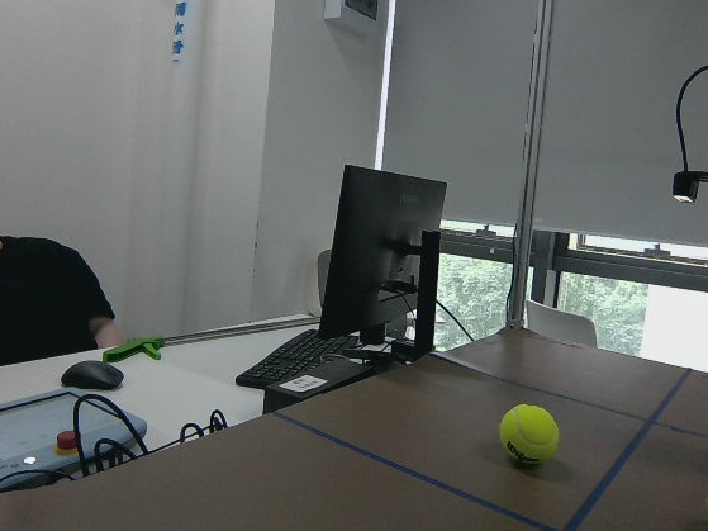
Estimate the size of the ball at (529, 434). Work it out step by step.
Actual size: about 6.6 cm
Edge pixels: (500, 434), (557, 434)
Apparent size = 557 - 500 = 57 px
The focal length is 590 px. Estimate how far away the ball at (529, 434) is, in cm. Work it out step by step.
Distance from the camera = focal length * actual size / apparent size = 590 * 6.6 / 57 = 68.3 cm
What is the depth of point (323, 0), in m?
2.60
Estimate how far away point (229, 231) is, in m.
2.47
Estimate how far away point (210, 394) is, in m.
1.10
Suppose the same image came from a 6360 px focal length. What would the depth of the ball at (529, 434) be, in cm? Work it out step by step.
Distance from the camera = focal length * actual size / apparent size = 6360 * 6.6 / 57 = 736.4 cm
